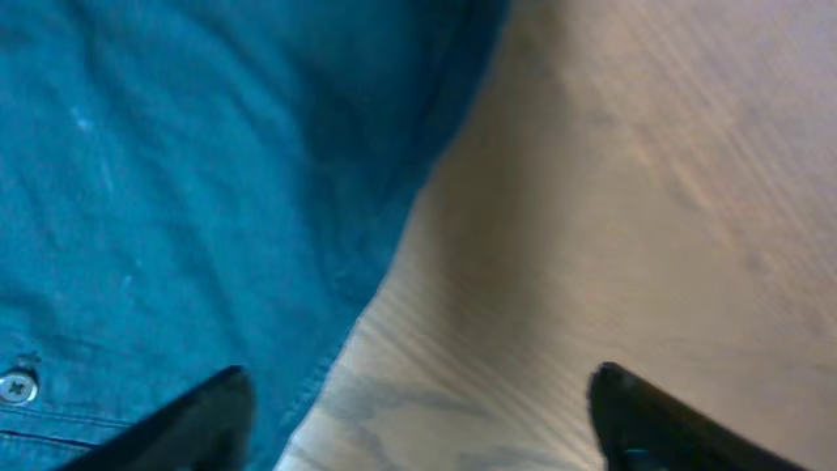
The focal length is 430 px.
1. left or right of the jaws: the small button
left
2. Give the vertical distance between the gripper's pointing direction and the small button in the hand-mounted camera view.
down: 7.5 cm
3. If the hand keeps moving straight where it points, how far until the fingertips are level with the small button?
roughly 7.3 cm
